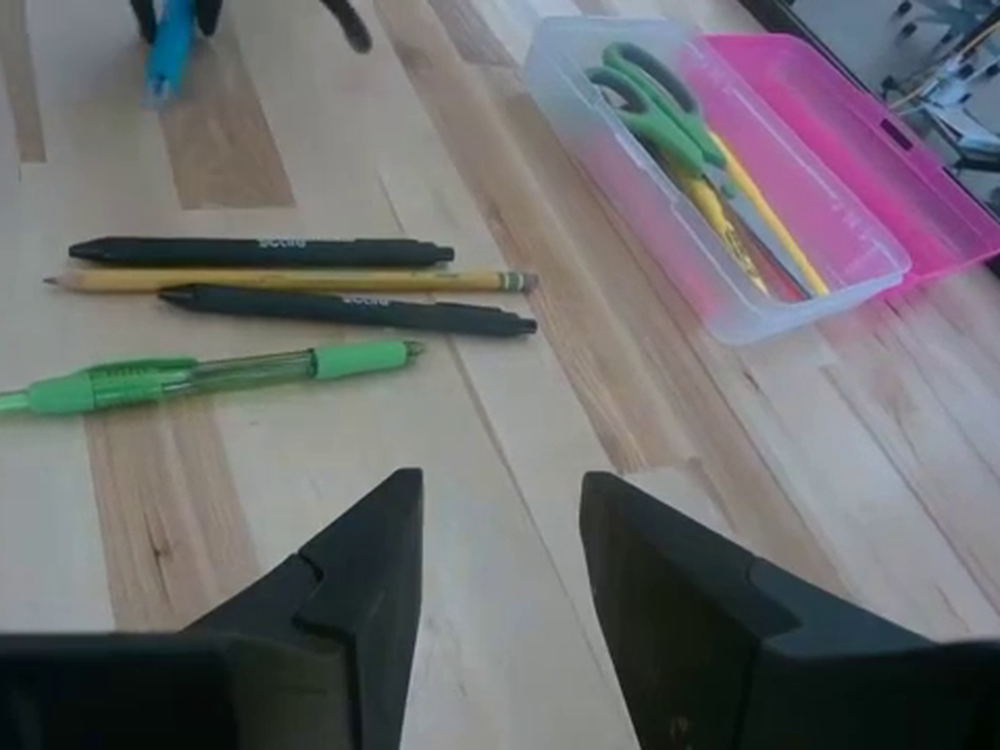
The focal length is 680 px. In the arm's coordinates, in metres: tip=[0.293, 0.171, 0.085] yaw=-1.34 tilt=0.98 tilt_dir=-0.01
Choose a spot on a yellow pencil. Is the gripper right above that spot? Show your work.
Yellow pencil: pixel (80, 280)
Spot straight below the gripper: (350, 640)
Gap right in the image ≈ -0.101 m
Gap up in the image ≈ 0.108 m
Image right, in the arm's axes = (cos(yaw), sin(yaw)) = (cos(-1.34), sin(-1.34)) = (0.229, -0.973)
Image up, in the arm's axes = (-sin(yaw), cos(yaw)) = (0.973, 0.229)
Move = gap right × image right + gap up × image up = -0.101 × (0.229, -0.973) + 0.108 × (0.973, 0.229) = (0.082, 0.123) m
Goal = tip + move = (0.293, 0.171) + (0.082, 0.123) = (0.375, 0.294) m
Length of the move = √(0.082² + 0.123²) = 0.148 m
Lined up (within 0.02 m)? 0.148 ≥ 0.02, so no
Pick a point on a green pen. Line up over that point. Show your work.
Green pen: pixel (140, 382)
Spot straight below the gripper: (350, 640)
Gap right in the image ≈ -0.073 m
Gap up in the image ≈ 0.070 m
Image right, in the arm's axes = (cos(yaw), sin(yaw)) = (cos(-1.34), sin(-1.34)) = (0.229, -0.973)
Image up, in the arm's axes = (-sin(yaw), cos(yaw)) = (0.973, 0.229)
Move = gap right × image right + gap up × image up = -0.073 × (0.229, -0.973) + 0.070 × (0.973, 0.229) = (0.051, 0.087) m
Goal = tip + move = (0.293, 0.171) + (0.051, 0.087) = (0.344, 0.258) m
Length of the move = √(0.051² + 0.087²) = 0.101 m
Lined up before moving (within 0.02 m)? 0.101 ≥ 0.02, so no
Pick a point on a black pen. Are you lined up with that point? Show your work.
Black pen: pixel (201, 298)
Spot straight below the gripper: (350, 640)
Gap right in the image ≈ -0.062 m
Gap up in the image ≈ 0.108 m
Image right, in the arm's axes = (cos(yaw), sin(yaw)) = (cos(-1.34), sin(-1.34)) = (0.229, -0.973)
Image up, in the arm's axes = (-sin(yaw), cos(yaw)) = (0.973, 0.229)
Move = gap right × image right + gap up × image up = -0.062 × (0.229, -0.973) + 0.108 × (0.973, 0.229) = (0.091, 0.085) m
Goal = tip + move = (0.293, 0.171) + (0.091, 0.085) = (0.384, 0.256) m
Length of the move = √(0.091² + 0.085²) = 0.125 m
Lined up (within 0.02 m)? 0.125 ≥ 0.02, so no
